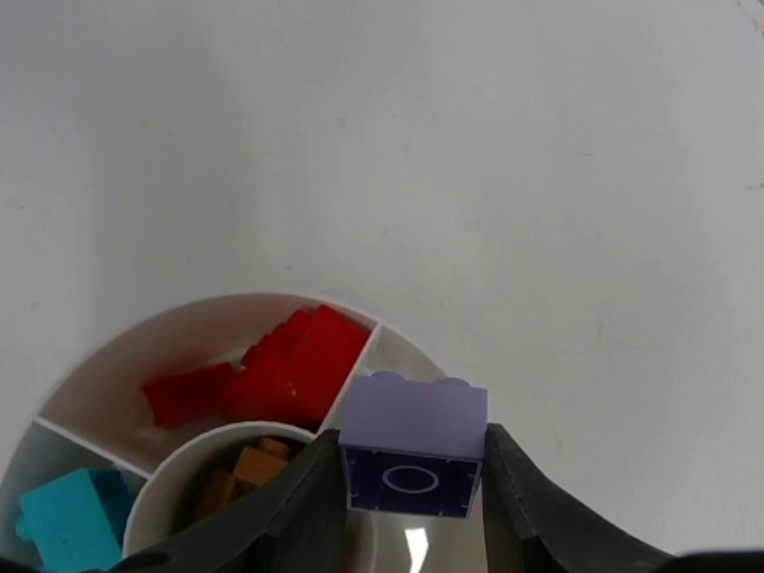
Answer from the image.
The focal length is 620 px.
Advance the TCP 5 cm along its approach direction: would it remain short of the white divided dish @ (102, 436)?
Nope

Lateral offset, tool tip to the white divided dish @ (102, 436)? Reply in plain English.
The sideways correction needed to align the end effector with the white divided dish @ (102, 436) is 9.8 cm left.

